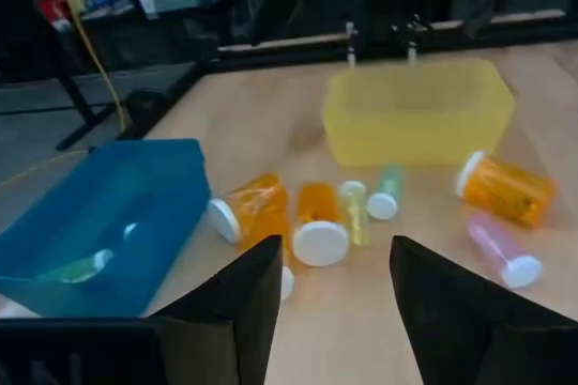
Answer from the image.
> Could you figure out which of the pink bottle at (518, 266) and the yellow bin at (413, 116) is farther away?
The yellow bin.
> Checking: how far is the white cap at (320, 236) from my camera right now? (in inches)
10.8 in.
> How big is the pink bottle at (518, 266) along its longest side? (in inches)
2.8 in.
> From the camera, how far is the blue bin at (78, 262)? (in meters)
0.315 m.
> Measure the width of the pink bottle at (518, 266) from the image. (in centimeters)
2.5 cm.
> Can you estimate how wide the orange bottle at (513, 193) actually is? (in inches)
1.7 in.
